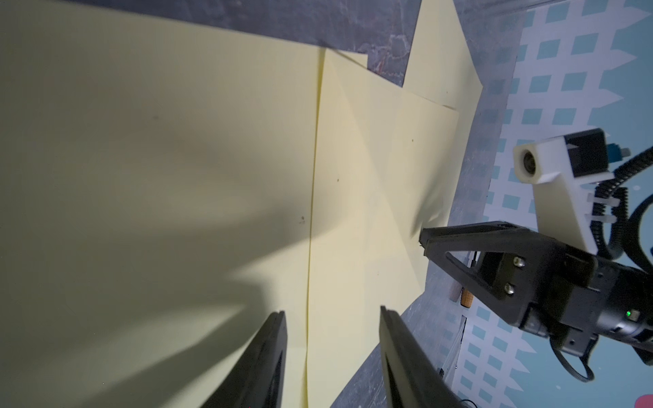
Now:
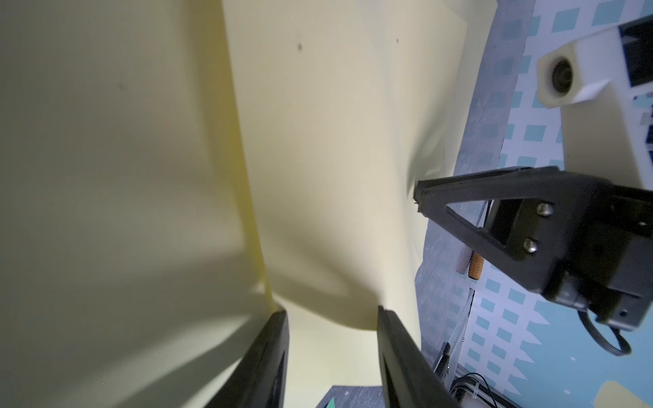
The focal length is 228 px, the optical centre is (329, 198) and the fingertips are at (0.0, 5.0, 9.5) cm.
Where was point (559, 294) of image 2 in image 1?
[527, 325]
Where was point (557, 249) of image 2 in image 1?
[528, 293]
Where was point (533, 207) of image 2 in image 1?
[511, 259]
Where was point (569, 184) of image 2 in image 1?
[536, 244]
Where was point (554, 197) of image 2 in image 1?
[525, 253]
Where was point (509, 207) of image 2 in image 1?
[494, 258]
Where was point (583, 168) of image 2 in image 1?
[546, 232]
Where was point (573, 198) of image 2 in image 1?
[538, 255]
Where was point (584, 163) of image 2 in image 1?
[546, 228]
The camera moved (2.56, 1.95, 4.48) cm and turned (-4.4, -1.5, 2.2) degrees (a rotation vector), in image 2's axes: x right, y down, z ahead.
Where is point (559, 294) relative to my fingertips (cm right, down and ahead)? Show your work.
Match in image 1: (527, 325)
Lens distortion: small
Without the rotation = (527, 325) rotated by (4.4, 1.5, -2.2) degrees = (534, 298)
Parallax in x = 534 - 559 = -25 px
Pixels from centre = 534 - 329 = 205 px
Depth = (focal length × move right - pixels from centre × move ahead) / parallax = (228 × 2.56 - 205 × 4.48) / (-25) = (583.68 - 918.4) / (-25) = -334.72 / (-25) = 13.4 cm
Right of the camera ≈ 13.5 cm
Down from the camera ≈ 5.4 cm
From the fingertips = (right, down, depth) - fingertips = (13.5, 5.4, 13.4) - (0.0, 5.0, 9.5) = (13.5, 0.4, 3.9) cm
Between the fingers? no
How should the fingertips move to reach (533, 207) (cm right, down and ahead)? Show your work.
Match in image 1: (511, 259)
Lens distortion: small, but non-square pixels can throw off triangulation
Depth by eye ≈ 12.9 cm
Right of the camera = (x - centre x) × depth / focal length = (533 - 329) × 12.9 / 228 = 11.5 cm
Down from the camera = (y - centre y) × depth / focal length = (207 - 198) × 12.9 / 228 = 0.5 cm
From the fingertips = (right, down, depth) - fingertips = (11.5, 0.5, 12.9) - (0.0, 5.0, 9.5) = (11.5, -4.5, 3.4) cm
Between the fingers? no
